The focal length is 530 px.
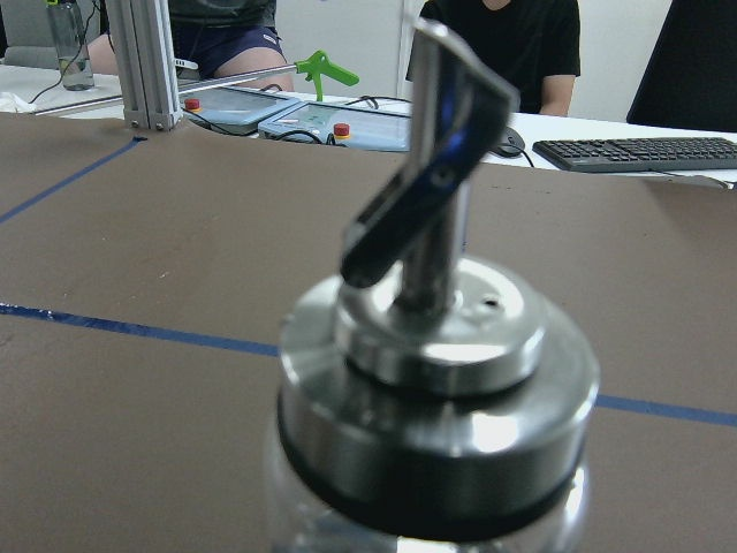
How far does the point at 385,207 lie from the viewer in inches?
3.84

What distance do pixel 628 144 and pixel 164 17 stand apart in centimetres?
85.7

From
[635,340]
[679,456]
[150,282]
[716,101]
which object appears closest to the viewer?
[679,456]

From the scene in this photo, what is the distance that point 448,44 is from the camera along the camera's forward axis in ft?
0.276

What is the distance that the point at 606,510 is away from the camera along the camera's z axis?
25.1cm

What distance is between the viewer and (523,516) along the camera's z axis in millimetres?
102

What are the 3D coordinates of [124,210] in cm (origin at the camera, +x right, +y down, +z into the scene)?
(-22.6, -6.0, 49.2)

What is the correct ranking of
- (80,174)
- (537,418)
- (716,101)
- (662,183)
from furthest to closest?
(716,101) → (662,183) → (80,174) → (537,418)

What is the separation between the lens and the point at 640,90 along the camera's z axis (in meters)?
0.689

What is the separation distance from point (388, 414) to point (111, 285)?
1.142 ft

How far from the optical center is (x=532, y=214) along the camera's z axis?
0.535 m

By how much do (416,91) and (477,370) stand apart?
2.01 inches

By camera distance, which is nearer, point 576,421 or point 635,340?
point 576,421

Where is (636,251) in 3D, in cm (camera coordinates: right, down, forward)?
(24.0, -2.1, 47.9)

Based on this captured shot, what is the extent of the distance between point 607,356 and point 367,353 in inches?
11.66

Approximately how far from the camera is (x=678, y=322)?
0.388 m

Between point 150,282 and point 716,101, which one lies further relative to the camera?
point 716,101

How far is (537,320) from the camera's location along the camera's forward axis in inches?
4.24

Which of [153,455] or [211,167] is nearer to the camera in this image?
[153,455]

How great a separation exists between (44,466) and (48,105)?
109.4 centimetres

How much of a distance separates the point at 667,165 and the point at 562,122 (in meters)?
0.308

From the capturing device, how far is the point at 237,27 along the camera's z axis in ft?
5.104

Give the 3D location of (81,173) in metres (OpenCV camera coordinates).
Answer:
(-0.304, -0.107, 0.560)
